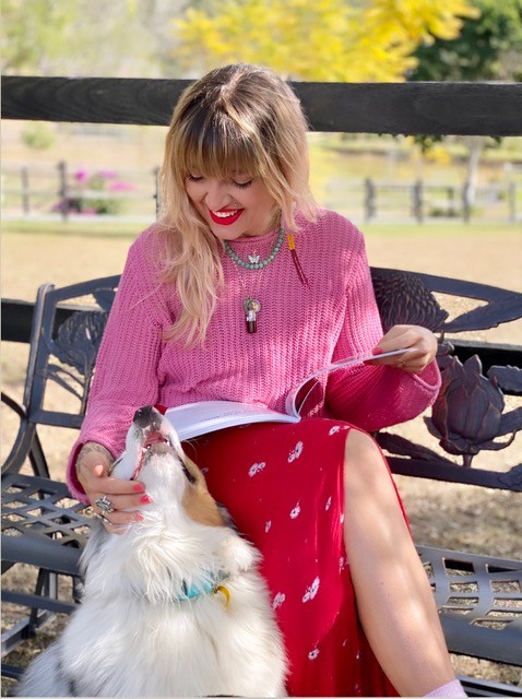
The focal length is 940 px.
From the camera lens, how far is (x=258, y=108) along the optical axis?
7.77ft

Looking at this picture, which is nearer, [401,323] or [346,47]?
[401,323]

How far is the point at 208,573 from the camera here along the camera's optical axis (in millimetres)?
2098

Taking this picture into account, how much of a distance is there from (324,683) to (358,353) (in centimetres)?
89

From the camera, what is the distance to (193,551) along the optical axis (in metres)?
2.09

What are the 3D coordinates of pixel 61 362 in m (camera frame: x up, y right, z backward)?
(-0.05, -0.72, -3.41)

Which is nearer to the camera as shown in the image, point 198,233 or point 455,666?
point 198,233

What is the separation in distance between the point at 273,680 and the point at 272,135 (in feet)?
4.31

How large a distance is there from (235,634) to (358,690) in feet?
1.13

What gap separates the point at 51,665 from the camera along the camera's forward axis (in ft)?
7.29

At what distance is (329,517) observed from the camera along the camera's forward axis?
2107 mm

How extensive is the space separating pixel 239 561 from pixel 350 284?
0.89 m

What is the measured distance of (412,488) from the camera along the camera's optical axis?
4949mm

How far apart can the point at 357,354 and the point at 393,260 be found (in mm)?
10452

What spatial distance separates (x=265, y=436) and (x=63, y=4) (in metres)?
28.8

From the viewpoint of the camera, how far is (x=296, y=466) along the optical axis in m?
2.22

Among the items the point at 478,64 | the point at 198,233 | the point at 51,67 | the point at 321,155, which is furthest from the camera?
the point at 51,67

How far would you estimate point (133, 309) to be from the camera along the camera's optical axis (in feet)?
8.48

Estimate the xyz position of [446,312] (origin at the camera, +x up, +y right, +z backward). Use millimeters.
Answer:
(114, 579, -2943)

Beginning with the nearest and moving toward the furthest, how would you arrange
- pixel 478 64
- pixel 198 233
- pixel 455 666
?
pixel 198 233
pixel 455 666
pixel 478 64

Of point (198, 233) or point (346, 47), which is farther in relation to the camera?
point (346, 47)

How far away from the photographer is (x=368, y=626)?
2.06 metres

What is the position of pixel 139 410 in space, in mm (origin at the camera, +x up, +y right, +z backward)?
(-138, -277, -2141)
